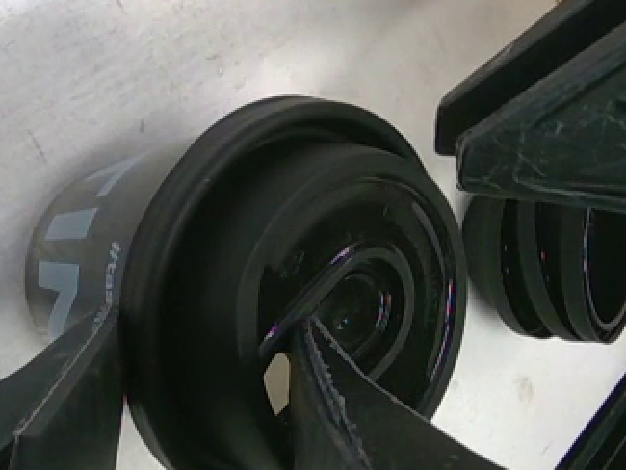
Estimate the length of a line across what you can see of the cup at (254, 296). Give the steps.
True span ≈ 7.5 cm
Edge pixels: (126, 384), (428, 178)
Span in the image = √((428 − 126)² + (384 − 178)²) = 366 px
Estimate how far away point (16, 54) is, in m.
0.22
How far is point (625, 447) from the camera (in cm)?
42.2
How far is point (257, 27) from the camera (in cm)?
26.6
